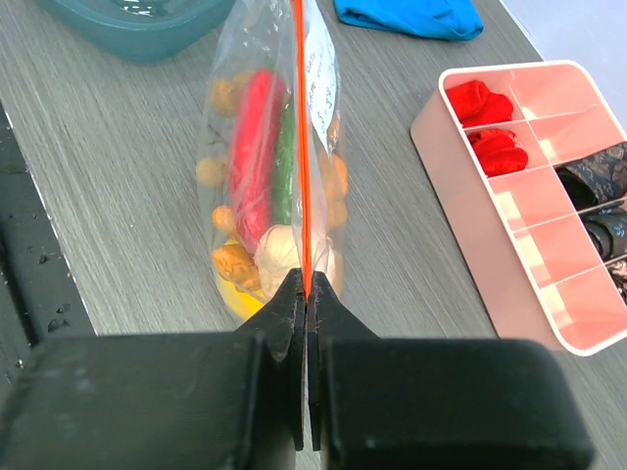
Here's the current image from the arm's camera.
The camera's distance to the spot at pixel (474, 190) comes out to 37.8 cm.
The spot at pixel (480, 112) and the spot at pixel (488, 239) sit about 14.7 cm from each other.
The spot at pixel (549, 156) sits 51.1 cm from the camera.
